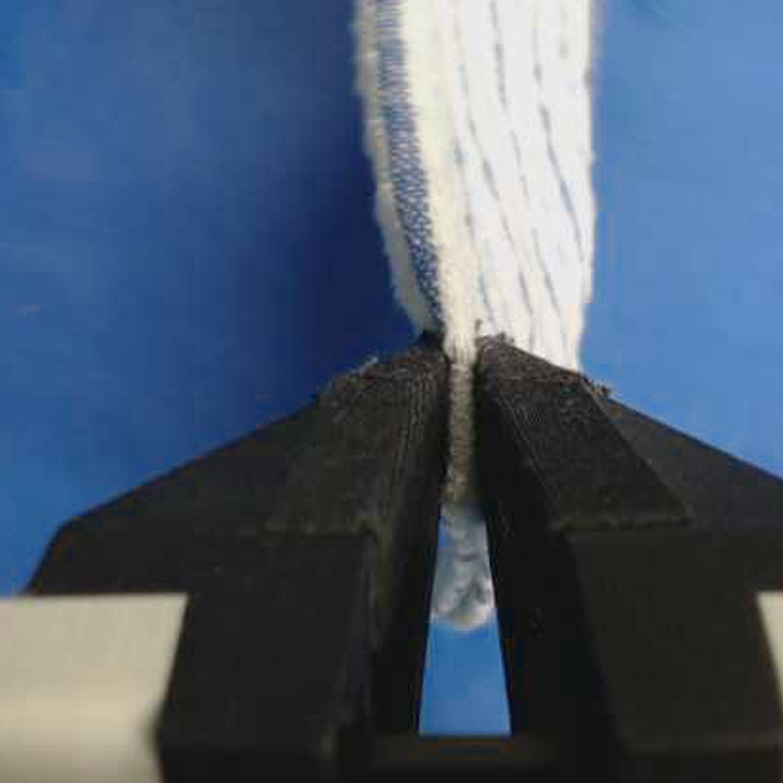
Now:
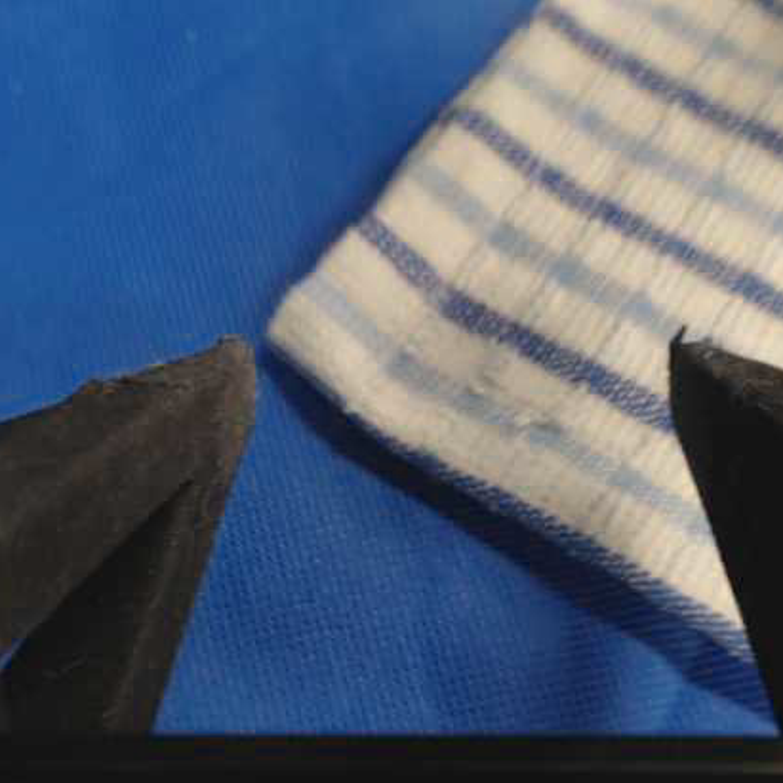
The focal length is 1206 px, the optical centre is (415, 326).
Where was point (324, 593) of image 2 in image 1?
out of view
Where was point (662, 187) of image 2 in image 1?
out of view
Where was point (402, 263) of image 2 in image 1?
out of view
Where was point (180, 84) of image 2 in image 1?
out of view
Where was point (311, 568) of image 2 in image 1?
out of view
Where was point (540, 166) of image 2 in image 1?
out of view
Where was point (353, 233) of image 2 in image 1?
out of view
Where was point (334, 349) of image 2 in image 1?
out of view
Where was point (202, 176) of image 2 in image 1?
out of view
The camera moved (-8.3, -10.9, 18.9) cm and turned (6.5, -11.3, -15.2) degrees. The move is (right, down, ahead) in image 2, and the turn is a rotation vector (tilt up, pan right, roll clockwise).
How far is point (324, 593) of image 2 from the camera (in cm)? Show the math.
Same point in image 1: out of view, so can't triangulate
Depth ≈ 17.1 cm
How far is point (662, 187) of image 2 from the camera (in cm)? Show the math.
Same point in image 1: out of view, so can't triangulate
Depth ≈ 20.4 cm
